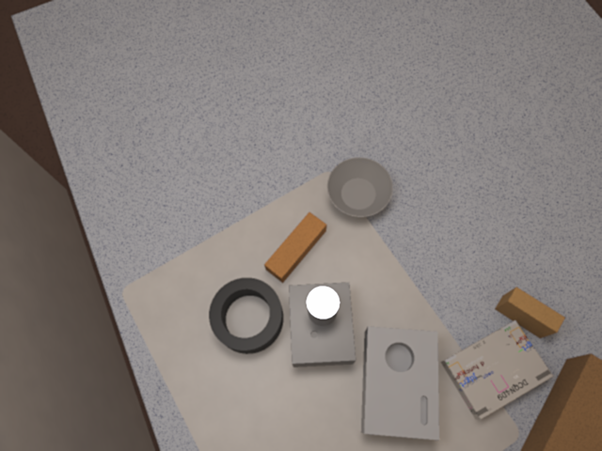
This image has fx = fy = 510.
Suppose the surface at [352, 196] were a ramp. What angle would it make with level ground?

0 degrees

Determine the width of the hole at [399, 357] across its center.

4.3 centimeters

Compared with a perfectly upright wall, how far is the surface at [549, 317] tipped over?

90 degrees

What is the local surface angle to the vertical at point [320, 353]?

90 degrees

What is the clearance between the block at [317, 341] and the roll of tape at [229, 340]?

1.3 centimeters

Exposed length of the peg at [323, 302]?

6.6 centimeters

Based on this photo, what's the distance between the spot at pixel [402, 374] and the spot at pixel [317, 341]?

13.2 centimeters

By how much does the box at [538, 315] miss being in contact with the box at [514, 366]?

0.6 centimeters

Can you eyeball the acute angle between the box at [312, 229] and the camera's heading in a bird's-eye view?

43 degrees

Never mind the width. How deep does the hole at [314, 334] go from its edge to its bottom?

0.4 centimeters

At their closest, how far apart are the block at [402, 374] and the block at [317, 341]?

1.6 centimeters

